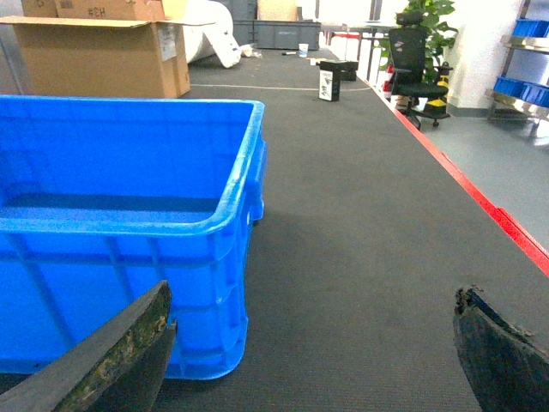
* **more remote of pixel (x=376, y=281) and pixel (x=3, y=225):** pixel (x=376, y=281)
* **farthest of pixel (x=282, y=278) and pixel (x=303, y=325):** pixel (x=282, y=278)
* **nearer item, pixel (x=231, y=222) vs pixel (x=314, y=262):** pixel (x=231, y=222)
